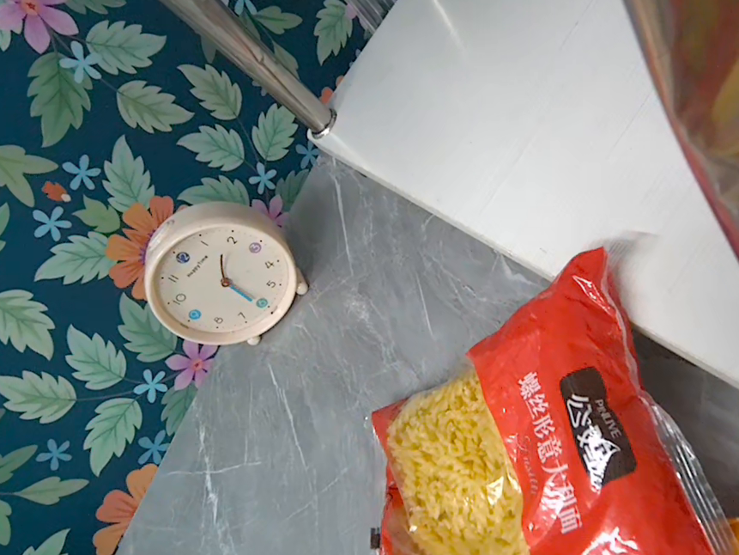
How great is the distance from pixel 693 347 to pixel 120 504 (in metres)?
0.641

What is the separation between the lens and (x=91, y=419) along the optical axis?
0.662 m

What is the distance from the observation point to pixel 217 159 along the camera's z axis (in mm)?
702

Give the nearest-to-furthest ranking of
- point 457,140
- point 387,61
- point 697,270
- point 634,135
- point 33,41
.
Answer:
point 697,270 < point 634,135 < point 457,140 < point 387,61 < point 33,41

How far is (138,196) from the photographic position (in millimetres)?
659

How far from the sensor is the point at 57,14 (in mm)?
597

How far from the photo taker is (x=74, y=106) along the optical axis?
615mm

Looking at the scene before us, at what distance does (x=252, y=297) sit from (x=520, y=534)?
362 mm

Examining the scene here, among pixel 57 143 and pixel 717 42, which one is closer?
pixel 717 42

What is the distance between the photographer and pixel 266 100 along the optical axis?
724mm

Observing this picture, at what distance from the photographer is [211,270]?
54.9 cm

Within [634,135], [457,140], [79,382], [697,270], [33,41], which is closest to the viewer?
[697,270]

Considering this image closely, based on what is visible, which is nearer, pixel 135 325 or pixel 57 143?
pixel 57 143

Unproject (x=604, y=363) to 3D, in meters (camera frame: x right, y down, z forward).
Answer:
(0.113, 0.038, 0.256)

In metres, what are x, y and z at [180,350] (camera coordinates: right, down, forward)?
(-0.203, 0.078, 0.707)

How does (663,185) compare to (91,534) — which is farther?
(91,534)

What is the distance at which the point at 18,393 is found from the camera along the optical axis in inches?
24.48

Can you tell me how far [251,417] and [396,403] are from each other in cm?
19.9

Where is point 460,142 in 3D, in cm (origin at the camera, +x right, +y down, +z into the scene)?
(7.1, -9.3, 42.2)

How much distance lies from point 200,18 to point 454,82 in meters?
0.199

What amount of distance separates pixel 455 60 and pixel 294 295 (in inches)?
10.24

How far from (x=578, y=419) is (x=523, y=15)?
31.3cm

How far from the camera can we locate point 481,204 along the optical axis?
37.9 cm
